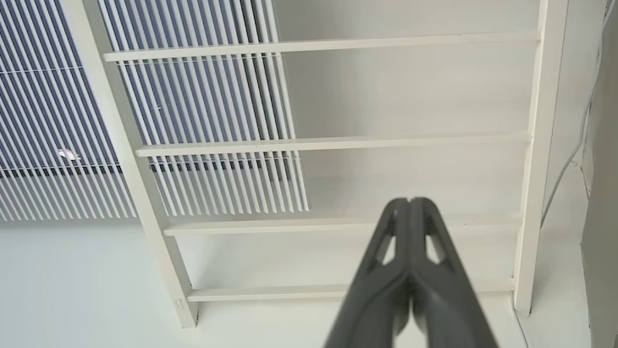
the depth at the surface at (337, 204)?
About 109.8 centimetres from the camera.

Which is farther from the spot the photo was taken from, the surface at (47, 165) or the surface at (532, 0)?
That would be the surface at (47, 165).

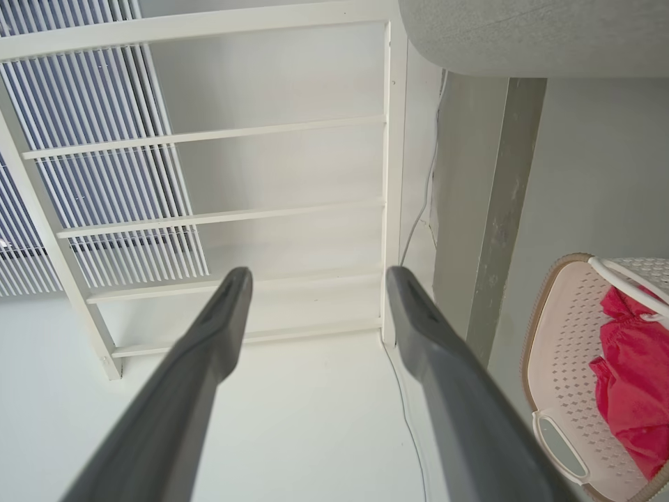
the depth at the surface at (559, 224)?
About 61.9 centimetres from the camera.

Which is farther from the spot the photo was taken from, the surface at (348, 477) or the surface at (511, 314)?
That would be the surface at (348, 477).

